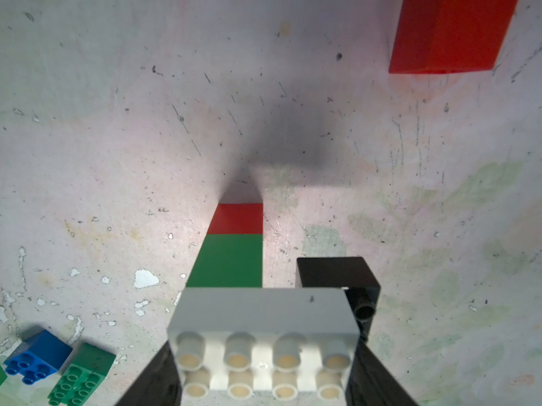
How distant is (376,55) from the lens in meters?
0.135

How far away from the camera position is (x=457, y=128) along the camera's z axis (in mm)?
155

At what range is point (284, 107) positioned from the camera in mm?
141

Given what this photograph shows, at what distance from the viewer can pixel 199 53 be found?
127 millimetres

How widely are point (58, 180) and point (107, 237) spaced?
0.047m

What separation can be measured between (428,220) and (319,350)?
0.157 metres

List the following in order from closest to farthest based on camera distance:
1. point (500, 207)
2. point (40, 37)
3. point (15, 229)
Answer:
point (40, 37)
point (15, 229)
point (500, 207)

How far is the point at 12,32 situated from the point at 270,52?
0.137m

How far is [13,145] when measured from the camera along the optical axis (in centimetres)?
13.5

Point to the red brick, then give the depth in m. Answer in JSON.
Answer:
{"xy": [238, 217], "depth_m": 0.145}

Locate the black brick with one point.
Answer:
(338,278)

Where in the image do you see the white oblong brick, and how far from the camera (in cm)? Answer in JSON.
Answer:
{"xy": [263, 337], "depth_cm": 6.5}

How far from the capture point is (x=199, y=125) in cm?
14.0

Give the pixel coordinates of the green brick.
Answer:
(228, 259)

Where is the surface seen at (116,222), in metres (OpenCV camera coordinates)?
(-0.113, 0.013, 0.160)

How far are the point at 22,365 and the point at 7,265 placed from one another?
8.5cm

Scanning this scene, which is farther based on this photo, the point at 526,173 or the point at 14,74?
the point at 526,173

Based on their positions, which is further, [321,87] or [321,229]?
[321,229]

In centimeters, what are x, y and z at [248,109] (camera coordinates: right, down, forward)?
(-1.4, -5.3, 13.9)

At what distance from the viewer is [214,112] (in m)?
0.139

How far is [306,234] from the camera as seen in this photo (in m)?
0.177
